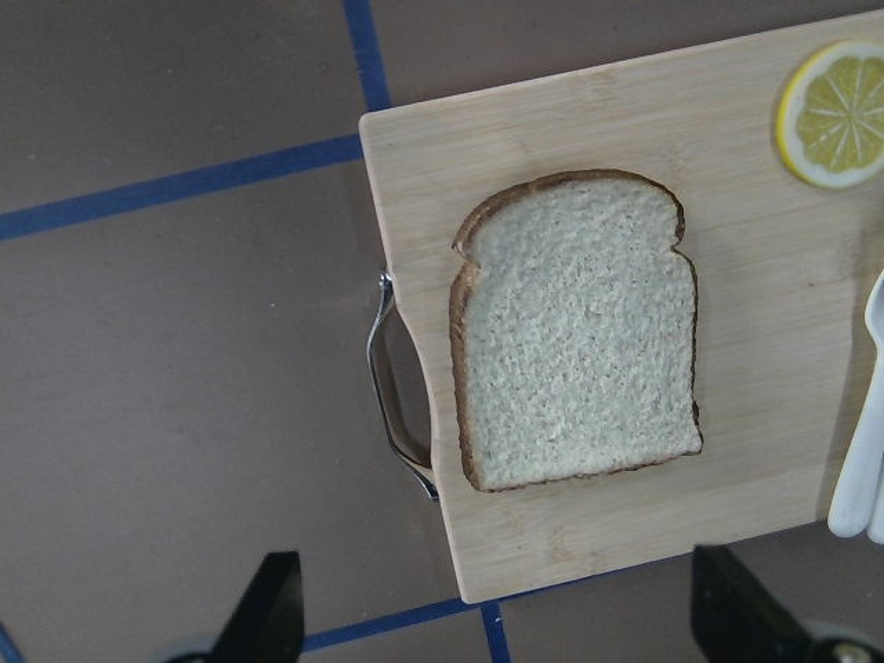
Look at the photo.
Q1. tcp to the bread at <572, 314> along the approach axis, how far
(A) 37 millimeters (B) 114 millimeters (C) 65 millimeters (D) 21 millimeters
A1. (B) 114 millimeters

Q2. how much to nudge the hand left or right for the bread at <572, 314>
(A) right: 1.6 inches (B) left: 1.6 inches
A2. (A) right: 1.6 inches

